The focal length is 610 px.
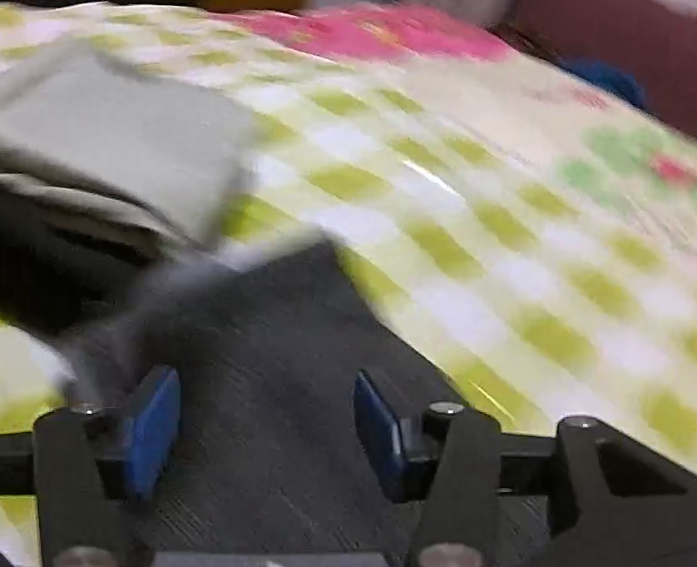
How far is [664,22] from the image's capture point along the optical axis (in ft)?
6.05

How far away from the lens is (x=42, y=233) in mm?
279

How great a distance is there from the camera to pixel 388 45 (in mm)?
1012

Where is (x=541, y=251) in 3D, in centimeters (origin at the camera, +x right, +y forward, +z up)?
(16.7, 51.2, 2.5)

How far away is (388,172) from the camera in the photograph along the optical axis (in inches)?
21.65

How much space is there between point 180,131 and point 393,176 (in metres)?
0.22

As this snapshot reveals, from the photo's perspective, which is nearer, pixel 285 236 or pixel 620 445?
pixel 620 445

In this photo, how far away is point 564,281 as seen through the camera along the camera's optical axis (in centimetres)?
47.8

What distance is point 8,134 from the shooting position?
28.5 centimetres

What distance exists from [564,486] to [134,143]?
0.33 meters

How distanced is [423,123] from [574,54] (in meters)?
1.67

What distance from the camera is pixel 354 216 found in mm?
469

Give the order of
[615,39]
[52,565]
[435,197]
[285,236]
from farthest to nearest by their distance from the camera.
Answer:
[615,39] > [435,197] > [285,236] > [52,565]

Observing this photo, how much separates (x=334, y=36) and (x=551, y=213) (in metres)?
0.58

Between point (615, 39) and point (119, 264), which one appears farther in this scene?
point (615, 39)

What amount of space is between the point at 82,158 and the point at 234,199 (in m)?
0.12

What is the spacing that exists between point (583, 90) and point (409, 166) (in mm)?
781

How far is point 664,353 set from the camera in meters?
0.43

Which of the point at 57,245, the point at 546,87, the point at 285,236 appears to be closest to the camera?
the point at 57,245

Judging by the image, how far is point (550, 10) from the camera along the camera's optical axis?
208.5 centimetres

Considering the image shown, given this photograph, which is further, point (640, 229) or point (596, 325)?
point (640, 229)

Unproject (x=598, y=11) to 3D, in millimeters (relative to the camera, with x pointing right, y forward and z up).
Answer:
(951, 1980, 963)

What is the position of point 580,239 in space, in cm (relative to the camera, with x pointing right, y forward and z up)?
(22.2, 55.7, 3.8)
